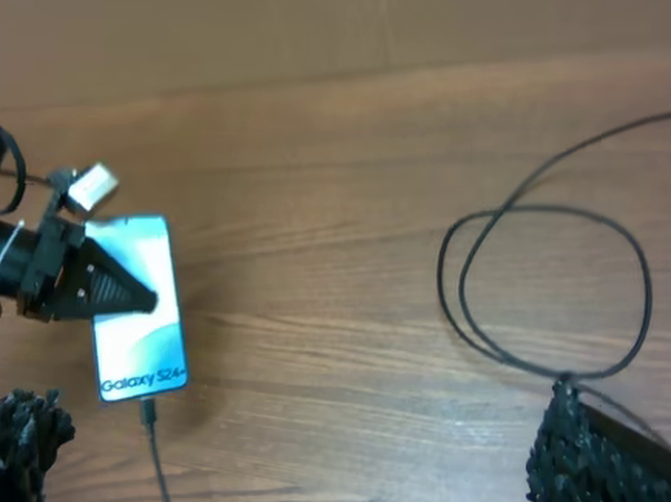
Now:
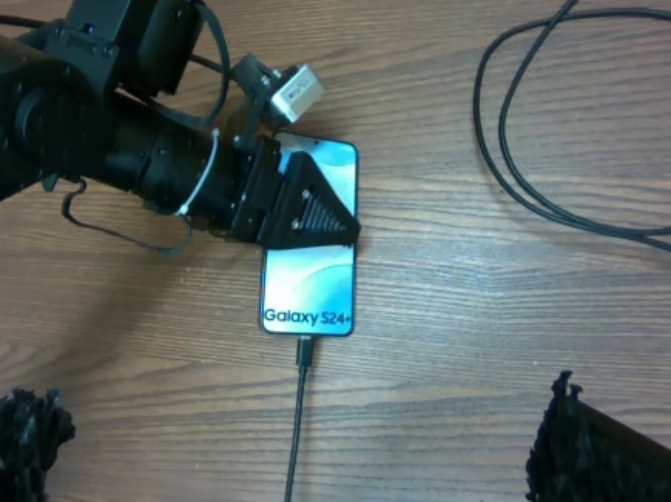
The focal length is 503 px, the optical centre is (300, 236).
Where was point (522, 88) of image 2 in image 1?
[476, 259]
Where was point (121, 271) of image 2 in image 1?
hidden
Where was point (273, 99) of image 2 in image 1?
moved
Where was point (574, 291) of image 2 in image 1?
[519, 424]
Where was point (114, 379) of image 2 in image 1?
[125, 481]
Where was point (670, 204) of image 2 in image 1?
[593, 354]
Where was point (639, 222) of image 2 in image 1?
[570, 368]
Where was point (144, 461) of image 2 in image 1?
out of view
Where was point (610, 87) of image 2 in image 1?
[543, 261]
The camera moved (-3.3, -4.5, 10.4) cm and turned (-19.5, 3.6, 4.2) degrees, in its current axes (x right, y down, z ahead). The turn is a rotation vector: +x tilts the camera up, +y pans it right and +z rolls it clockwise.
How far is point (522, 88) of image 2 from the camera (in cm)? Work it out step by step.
Same point in image 1: (476, 259)
Lens distortion: small
With the camera's turn undone = (476, 259) rotated by (19.5, -3.6, -4.2) degrees = (443, 72)
Shift in x = 443 - 522 = -79 px
Pixels from centre = 443 - 300 = 143 px
Depth = (focal length * move right - pixels from centre * move ahead) / shift = (503 * (-3.3) - 143 * 10.4) / (-79) = (-1659.9 - 1487.2) / (-79) = -3147.1 / (-79) = 39.8 cm
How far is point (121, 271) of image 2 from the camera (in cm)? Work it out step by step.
Same point in image 1: hidden, so can't triangulate
Estimated depth: about 45.6 cm
